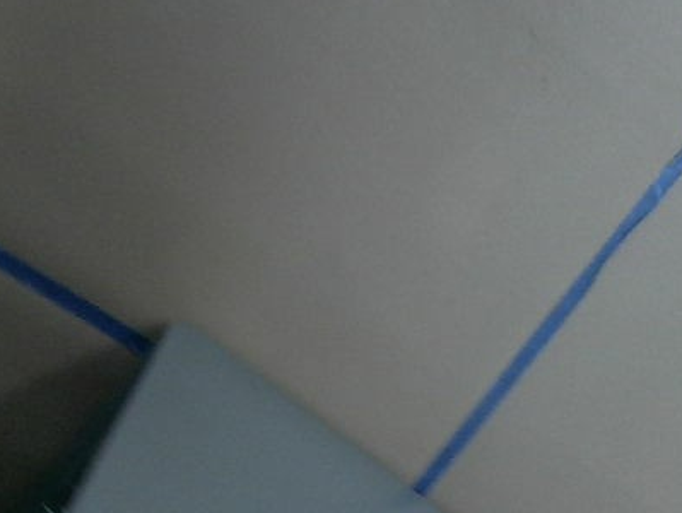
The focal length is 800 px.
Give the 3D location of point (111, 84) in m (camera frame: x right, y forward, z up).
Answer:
(-0.108, 0.375, 0.081)

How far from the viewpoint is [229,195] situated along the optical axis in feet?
1.282

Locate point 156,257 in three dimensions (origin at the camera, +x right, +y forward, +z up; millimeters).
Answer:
(-91, 394, 0)

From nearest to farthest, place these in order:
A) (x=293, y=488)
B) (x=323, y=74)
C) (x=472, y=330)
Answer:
(x=293, y=488), (x=323, y=74), (x=472, y=330)

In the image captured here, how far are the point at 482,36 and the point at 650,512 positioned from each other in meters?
0.279

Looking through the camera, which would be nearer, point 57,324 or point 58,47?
point 58,47

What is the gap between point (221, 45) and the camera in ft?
1.229

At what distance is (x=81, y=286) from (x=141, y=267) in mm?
31

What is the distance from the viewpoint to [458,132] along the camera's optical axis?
39.3 cm

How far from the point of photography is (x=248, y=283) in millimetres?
401

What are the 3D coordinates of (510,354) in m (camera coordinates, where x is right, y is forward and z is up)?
(0.090, 0.421, -0.052)

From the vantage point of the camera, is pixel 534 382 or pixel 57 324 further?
pixel 534 382

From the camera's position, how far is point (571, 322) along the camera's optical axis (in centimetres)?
42.0

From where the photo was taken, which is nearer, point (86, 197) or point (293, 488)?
point (293, 488)

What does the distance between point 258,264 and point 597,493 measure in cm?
22.8

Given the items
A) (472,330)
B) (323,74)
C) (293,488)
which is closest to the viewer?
(293,488)

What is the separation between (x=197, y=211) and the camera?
39.1 centimetres

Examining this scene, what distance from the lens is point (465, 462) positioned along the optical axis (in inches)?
17.04

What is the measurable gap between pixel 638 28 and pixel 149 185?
25.2 cm

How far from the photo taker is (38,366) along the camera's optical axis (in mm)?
402

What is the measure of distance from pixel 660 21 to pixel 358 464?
0.881 feet

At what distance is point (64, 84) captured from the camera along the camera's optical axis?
373 millimetres

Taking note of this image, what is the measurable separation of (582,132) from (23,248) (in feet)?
0.925
